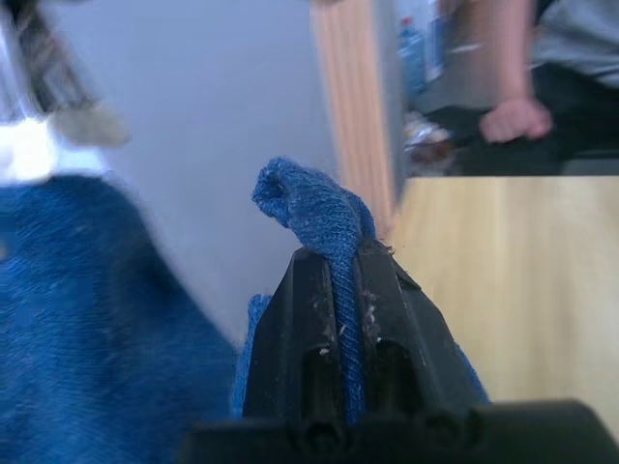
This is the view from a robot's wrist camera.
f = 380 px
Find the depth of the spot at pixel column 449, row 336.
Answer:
roughly 6.6 centimetres
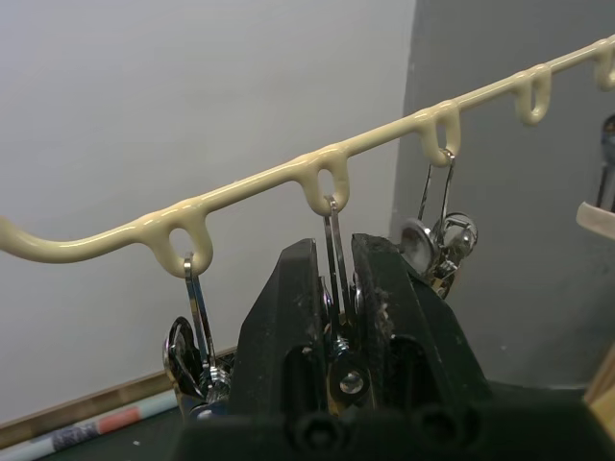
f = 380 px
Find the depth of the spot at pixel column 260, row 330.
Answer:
roughly 6.9 centimetres
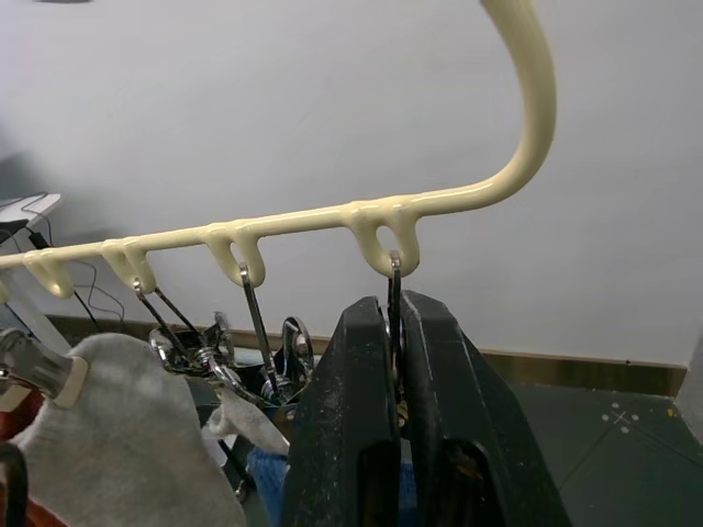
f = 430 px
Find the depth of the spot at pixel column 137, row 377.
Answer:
roughly 24.5 centimetres
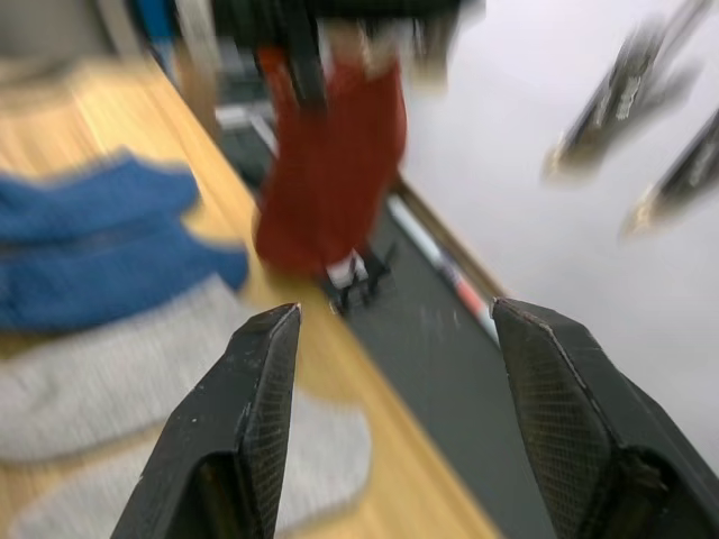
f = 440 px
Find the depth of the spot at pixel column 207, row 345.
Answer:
roughly 30.0 centimetres
